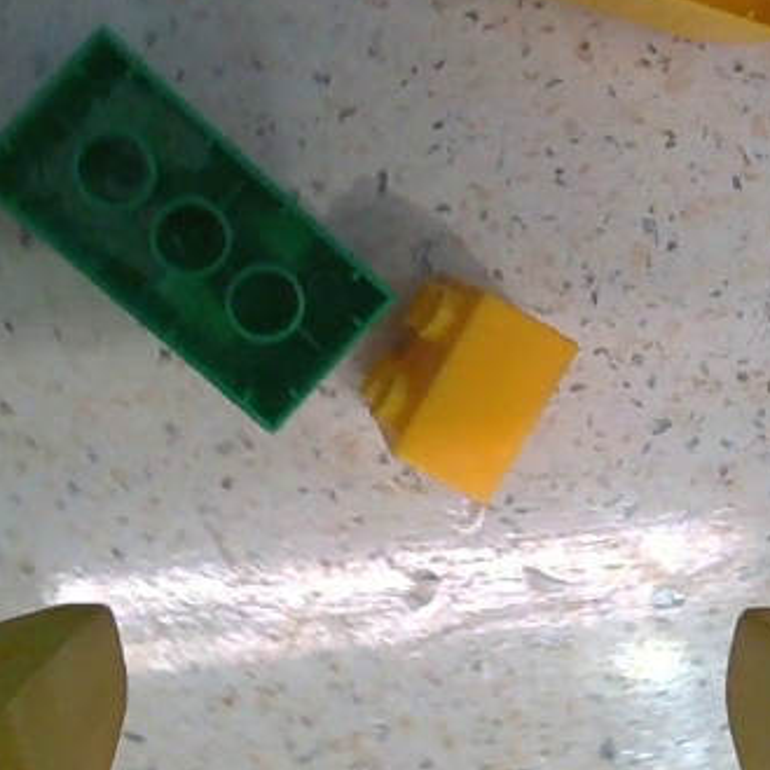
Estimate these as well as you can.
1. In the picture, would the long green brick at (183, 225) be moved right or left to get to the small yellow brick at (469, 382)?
Right
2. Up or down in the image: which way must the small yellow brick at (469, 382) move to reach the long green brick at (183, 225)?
Up
